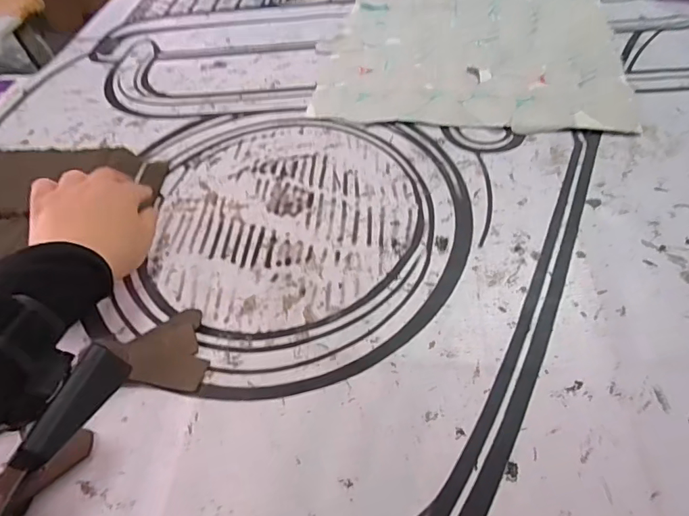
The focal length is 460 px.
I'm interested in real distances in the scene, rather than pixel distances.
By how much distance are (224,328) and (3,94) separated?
51.8cm

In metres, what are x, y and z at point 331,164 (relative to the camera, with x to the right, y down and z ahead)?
(-0.011, -0.101, 0.497)

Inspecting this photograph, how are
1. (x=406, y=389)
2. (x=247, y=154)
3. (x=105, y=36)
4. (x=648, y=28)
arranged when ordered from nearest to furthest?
(x=406, y=389) < (x=247, y=154) < (x=648, y=28) < (x=105, y=36)

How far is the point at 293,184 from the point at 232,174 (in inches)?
2.85

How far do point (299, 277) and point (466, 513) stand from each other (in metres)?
0.226

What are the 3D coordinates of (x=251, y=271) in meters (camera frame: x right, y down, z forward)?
(-0.080, 0.012, 0.421)

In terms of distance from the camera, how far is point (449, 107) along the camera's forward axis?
1.748ft

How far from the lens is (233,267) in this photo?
0.426m

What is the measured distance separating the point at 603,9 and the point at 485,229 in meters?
0.471

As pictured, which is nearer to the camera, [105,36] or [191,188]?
[191,188]

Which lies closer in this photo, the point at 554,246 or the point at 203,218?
the point at 554,246

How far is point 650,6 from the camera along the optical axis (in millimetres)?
616

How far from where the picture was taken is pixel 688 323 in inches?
12.99

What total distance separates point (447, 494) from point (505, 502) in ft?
0.121

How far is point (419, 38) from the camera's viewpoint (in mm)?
631

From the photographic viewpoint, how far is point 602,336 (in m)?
0.332

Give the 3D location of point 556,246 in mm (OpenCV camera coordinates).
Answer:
(191, -11, 389)

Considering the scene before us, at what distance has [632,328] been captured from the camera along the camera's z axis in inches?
13.06

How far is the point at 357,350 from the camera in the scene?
35.9 centimetres

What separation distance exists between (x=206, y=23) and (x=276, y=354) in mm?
600

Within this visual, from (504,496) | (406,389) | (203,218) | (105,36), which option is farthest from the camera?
(105,36)

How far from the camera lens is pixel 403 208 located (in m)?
0.445

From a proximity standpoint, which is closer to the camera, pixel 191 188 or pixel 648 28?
pixel 191 188
